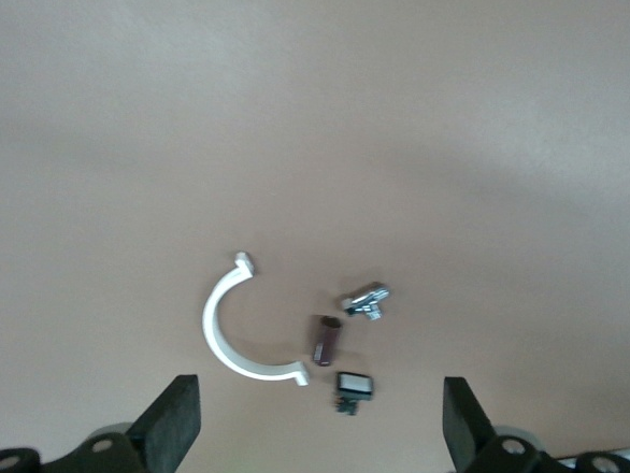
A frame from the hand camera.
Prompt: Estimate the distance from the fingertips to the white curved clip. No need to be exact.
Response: 17 inches

